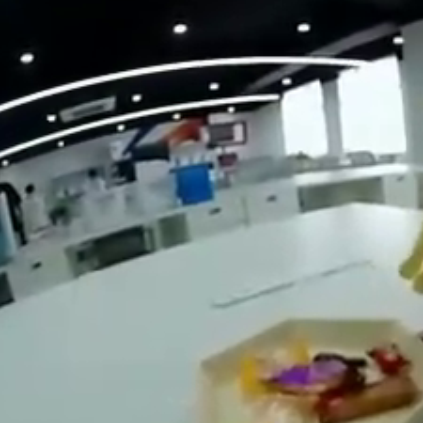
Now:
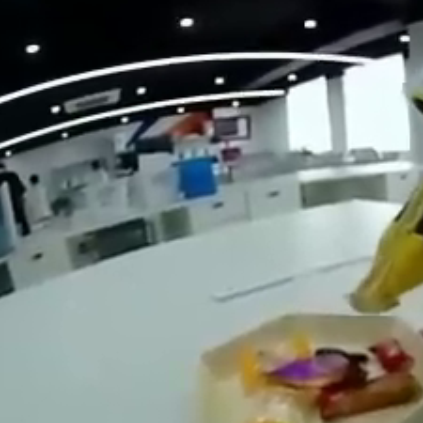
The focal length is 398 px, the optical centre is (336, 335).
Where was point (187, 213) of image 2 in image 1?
[184, 219]
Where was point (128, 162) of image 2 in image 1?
[125, 170]
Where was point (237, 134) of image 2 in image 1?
[233, 139]
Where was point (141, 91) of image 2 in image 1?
[137, 98]
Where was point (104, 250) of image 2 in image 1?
[103, 259]
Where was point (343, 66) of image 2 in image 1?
[337, 69]
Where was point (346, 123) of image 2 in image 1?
[342, 126]
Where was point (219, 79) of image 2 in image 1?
[213, 85]
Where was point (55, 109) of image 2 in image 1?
[51, 118]
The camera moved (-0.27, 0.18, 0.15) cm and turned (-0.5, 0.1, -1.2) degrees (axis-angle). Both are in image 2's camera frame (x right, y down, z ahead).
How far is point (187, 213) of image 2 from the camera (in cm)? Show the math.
In image 1: (184, 219)
Lens distortion: too large to triangulate
Estimated depth ≈ 229.1 cm
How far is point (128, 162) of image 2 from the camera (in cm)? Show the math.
In image 1: (125, 170)
Lens distortion: too large to triangulate
Estimated depth ≈ 550.6 cm
